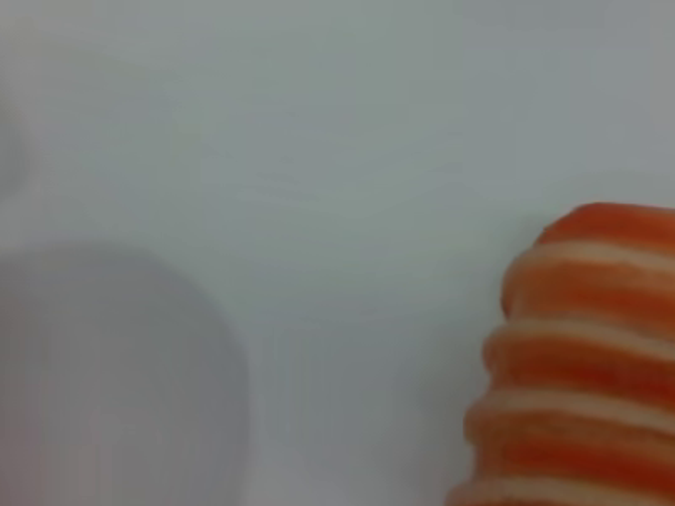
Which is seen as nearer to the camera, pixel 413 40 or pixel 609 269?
pixel 609 269

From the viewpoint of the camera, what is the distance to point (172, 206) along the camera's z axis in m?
0.302

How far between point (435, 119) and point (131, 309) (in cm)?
10.3

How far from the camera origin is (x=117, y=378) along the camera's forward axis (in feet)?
0.906

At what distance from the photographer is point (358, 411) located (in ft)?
0.826

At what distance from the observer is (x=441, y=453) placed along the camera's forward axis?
24.1 centimetres

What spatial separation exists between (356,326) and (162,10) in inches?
5.93

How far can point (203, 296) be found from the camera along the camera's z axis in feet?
0.927

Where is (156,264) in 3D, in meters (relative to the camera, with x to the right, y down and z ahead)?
(-0.052, 0.003, 0.293)

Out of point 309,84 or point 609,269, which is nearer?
point 609,269

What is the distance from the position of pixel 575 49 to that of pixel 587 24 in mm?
10

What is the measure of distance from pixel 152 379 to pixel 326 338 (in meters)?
0.048

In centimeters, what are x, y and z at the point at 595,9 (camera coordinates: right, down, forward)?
(7.7, -7.3, 29.8)

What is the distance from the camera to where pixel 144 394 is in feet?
0.890

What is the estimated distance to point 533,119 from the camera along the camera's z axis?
11.18 inches

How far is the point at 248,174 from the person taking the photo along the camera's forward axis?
0.301m
